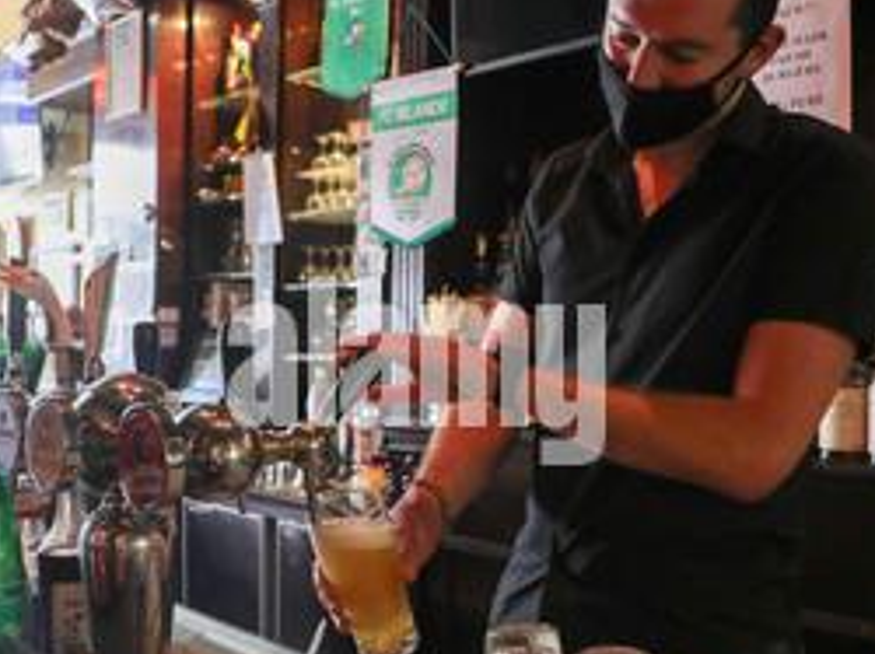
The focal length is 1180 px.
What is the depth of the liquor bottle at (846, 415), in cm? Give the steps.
Edge pixels: (855, 361), (852, 458)
Physical size ≈ 18.5 cm
Size in pixels = √((855 − 852)² + (458 − 361)²) = 97 px
Depth = focal length × physical size ÷ size in pixels = 1180 × 18.5 ÷ 97 = 225.1 cm
